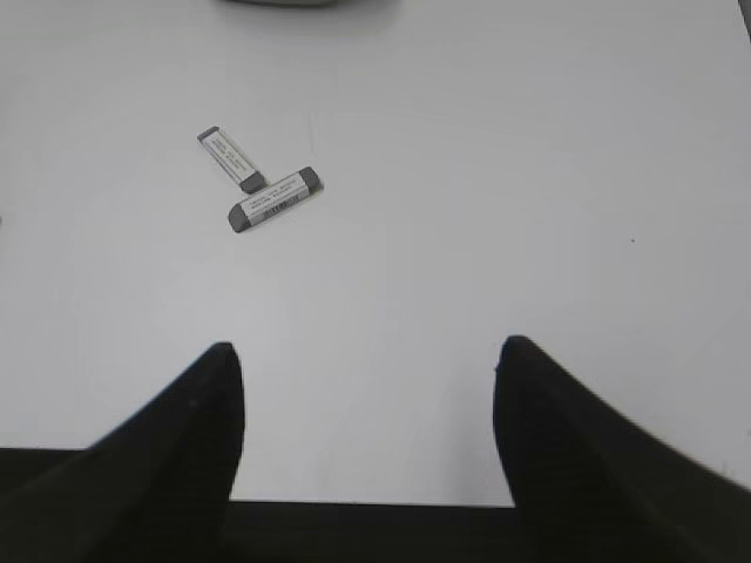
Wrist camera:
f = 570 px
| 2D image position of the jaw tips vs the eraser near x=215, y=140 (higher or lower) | lower |
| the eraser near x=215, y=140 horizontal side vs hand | left |
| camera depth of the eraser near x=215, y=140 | 0.394m |
